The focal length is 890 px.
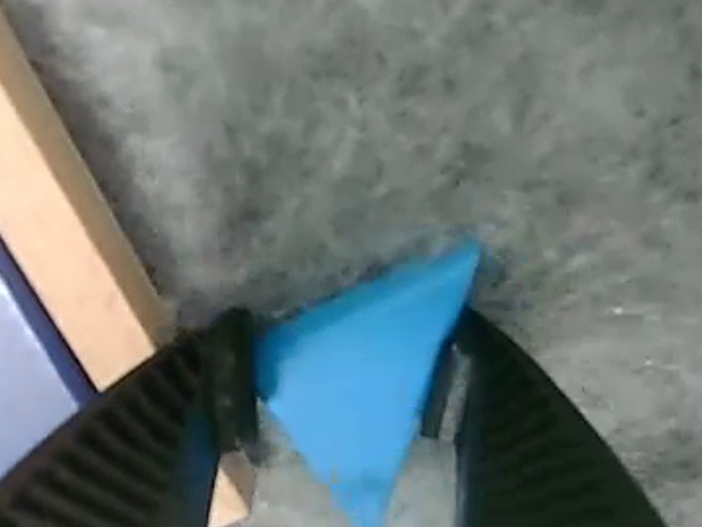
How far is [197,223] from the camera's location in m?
0.129

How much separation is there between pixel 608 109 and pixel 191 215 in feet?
0.196

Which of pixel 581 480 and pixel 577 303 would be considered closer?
pixel 581 480

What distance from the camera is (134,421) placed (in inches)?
4.07

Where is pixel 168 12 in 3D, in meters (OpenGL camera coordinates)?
(-0.024, 0.032, -0.113)

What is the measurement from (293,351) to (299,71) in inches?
1.56

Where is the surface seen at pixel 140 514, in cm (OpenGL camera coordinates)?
(-2.1, -2.5, -9.2)

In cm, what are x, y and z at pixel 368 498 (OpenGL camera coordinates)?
(0.3, -3.4, -13.5)

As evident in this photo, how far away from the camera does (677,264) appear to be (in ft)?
0.430

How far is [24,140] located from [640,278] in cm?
8.8

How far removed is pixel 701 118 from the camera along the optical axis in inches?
4.69

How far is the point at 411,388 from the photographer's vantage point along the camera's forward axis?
0.128 meters

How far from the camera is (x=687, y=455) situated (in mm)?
150

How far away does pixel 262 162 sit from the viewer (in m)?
0.124

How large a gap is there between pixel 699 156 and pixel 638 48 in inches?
0.72

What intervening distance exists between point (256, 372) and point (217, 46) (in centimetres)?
4.6

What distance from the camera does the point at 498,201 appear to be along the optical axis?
4.97 inches

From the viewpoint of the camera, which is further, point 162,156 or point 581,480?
point 162,156

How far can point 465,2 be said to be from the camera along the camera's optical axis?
0.111 metres

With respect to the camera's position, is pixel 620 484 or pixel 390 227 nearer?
pixel 620 484
